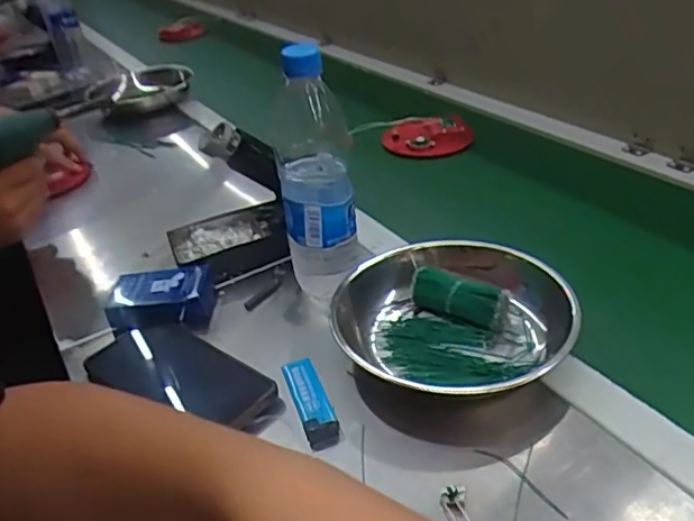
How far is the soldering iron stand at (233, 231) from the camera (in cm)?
62.4
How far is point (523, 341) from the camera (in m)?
0.473
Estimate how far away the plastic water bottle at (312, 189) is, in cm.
53.1
